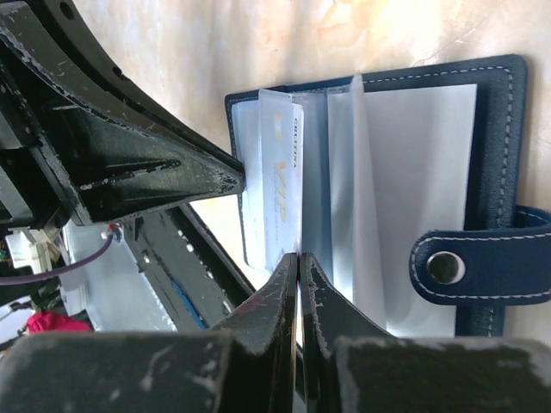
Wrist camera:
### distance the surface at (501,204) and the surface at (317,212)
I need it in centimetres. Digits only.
7.3

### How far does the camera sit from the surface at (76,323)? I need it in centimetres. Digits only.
266.0

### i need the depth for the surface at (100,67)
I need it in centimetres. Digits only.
18.3

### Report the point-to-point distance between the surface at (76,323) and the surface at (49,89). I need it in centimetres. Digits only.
292.4

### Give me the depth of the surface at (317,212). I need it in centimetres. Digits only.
15.9

